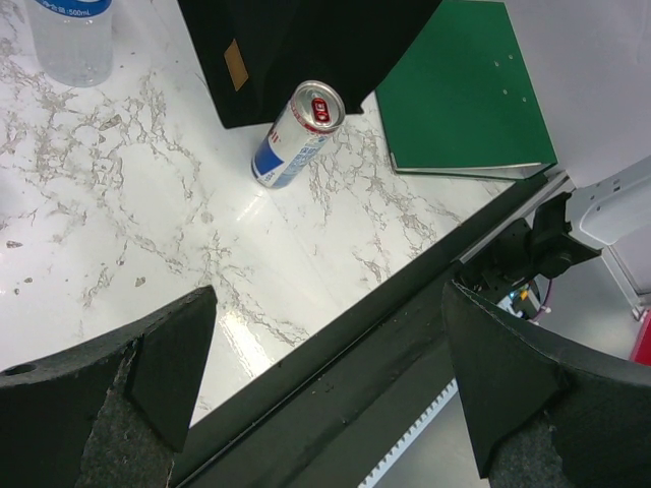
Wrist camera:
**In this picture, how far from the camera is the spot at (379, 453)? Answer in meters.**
0.431 m

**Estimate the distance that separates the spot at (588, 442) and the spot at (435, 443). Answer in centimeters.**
46.2 cm

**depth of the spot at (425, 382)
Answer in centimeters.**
48.4 cm

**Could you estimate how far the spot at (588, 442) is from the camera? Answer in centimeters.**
6.4 cm

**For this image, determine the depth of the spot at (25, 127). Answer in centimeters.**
36.7 cm

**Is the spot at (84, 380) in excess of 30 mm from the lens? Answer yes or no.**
yes

